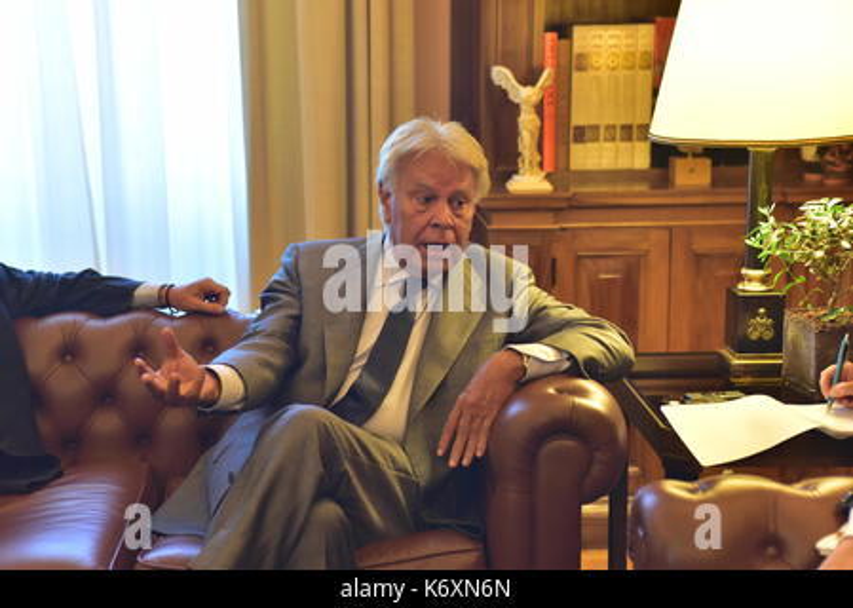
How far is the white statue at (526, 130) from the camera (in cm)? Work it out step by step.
Edge pixels: (511, 70), (510, 193)
True size: about 31.4 cm
Size in the image = sqrt((511 - 510)^2 + (193 - 70)^2) = 123 px
Focal length: about 1160 px
Depth = focal length * true size / size in the image = 1160 * 31.4 / 123 = 296.1 cm
